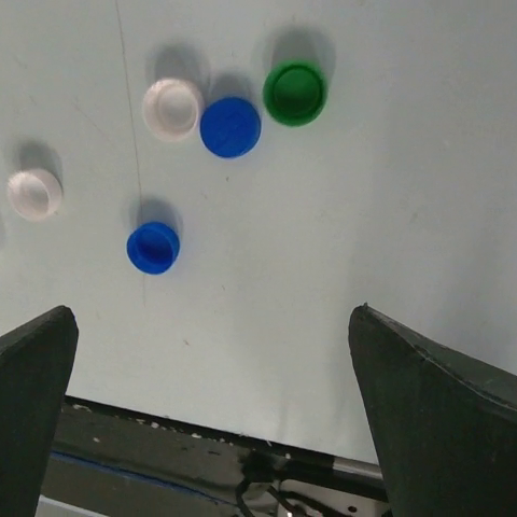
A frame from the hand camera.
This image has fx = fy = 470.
I need to know whether the white cap at x=172, y=102 is less than 3 in from the hand's fingertips.
no
how far is the blue cap at x=229, y=124 in front of gripper along the direction its pointing
(in inches) No need to be exact.
5 in
Check whether the green cap at x=295, y=81 lies right of the TCP.
yes
In the direction the gripper is pointing, how far off is the green cap at x=295, y=81 (inches)? No need to be exact.
5 in
